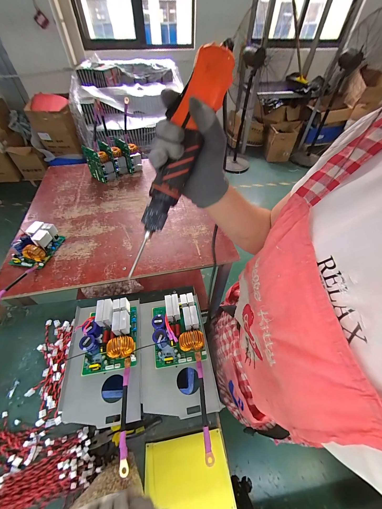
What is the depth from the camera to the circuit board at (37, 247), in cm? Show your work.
Edges: (53, 223), (17, 266)
Actual size across the view ≈ 18.9 cm
Size in the image = sqrt((53 - 17)^2 + (266 - 223)^2) = 56 px
Focal length ≈ 200 px
Depth = focal length * actual size / size in the image = 200 * 18.9 / 56 = 67.5 cm
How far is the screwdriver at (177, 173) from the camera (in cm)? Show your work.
Edges: (233, 47), (128, 279)
Actual size across the view ≈ 33.1 cm
Size in the image = sqrt((233 - 128)^2 + (279 - 47)^2) = 255 px
Depth = focal length * actual size / size in the image = 200 * 33.1 / 255 = 26.0 cm
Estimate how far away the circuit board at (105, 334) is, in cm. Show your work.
Edges: (108, 298), (108, 372)
Actual size across the view ≈ 17.7 cm
Size in the image = 372 - 298 = 74 px
Depth = focal length * actual size / size in the image = 200 * 17.7 / 74 = 47.8 cm
